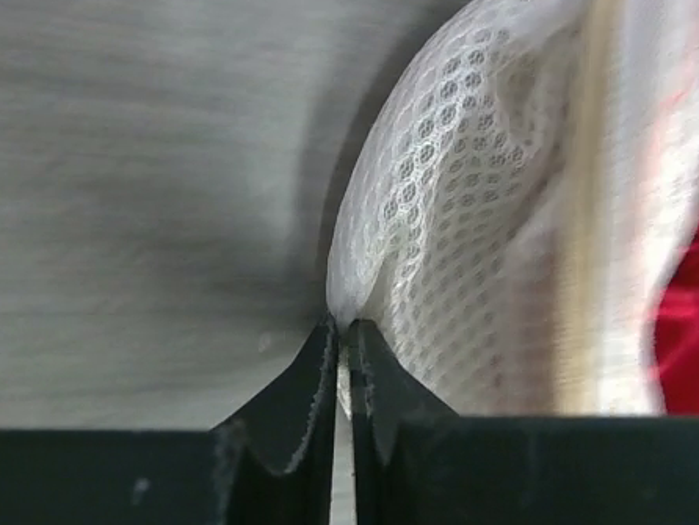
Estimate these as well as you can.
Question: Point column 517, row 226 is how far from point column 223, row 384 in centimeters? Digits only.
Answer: 7.7

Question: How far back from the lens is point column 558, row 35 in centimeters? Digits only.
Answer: 13.2

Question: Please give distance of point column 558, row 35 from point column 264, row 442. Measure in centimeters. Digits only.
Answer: 10.7

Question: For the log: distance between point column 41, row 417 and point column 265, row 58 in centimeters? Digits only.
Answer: 8.9

